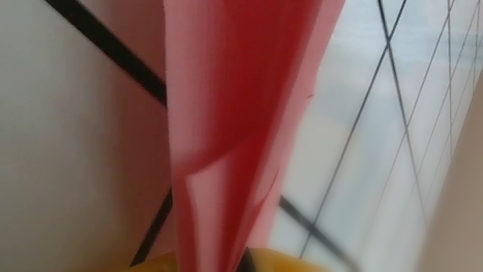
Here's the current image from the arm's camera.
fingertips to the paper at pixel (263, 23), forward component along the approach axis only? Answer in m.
0.025 meters.
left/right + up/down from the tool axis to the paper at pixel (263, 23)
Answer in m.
Right 0.010 meters; up 0.051 meters.
